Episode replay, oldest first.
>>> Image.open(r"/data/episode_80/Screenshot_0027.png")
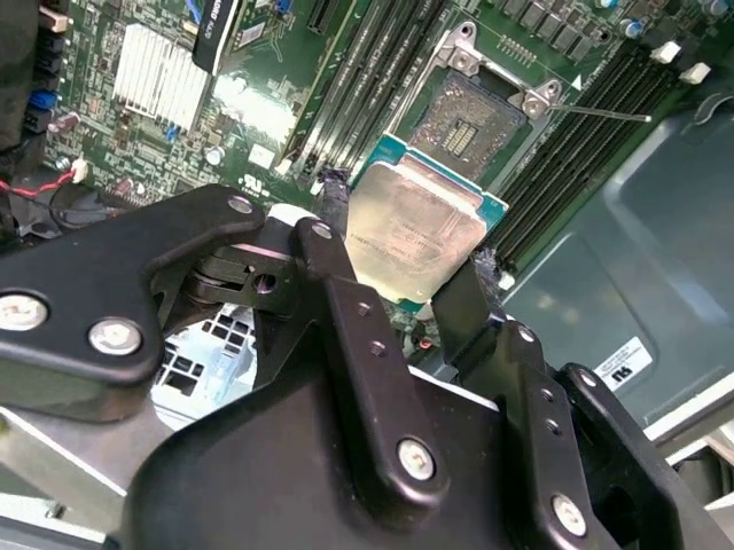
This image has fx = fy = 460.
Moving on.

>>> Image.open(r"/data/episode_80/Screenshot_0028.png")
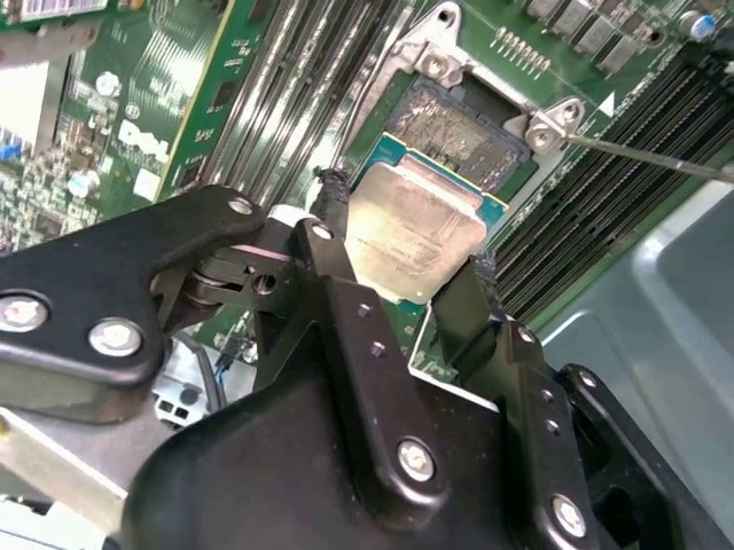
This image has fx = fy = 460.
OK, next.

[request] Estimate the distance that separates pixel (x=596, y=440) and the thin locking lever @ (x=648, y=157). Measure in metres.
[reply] about 0.079 m
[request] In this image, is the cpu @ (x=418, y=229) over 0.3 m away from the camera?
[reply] no
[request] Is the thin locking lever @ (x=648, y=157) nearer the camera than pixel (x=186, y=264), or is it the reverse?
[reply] pixel (x=186, y=264)
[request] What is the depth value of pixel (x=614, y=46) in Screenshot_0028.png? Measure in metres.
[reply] about 0.145 m
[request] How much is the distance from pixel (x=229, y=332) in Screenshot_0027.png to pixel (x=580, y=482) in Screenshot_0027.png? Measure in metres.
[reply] about 0.303 m
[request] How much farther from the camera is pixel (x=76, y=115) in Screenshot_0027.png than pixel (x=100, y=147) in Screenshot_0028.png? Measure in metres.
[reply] 0.083 m
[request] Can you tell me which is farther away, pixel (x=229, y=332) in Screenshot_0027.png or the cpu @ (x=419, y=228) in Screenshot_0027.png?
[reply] pixel (x=229, y=332) in Screenshot_0027.png
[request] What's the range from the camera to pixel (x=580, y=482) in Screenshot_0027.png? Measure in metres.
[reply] about 0.075 m
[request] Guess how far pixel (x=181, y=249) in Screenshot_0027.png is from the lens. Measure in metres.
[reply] about 0.082 m
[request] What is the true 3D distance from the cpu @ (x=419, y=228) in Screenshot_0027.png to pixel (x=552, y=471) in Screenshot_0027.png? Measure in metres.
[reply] about 0.084 m
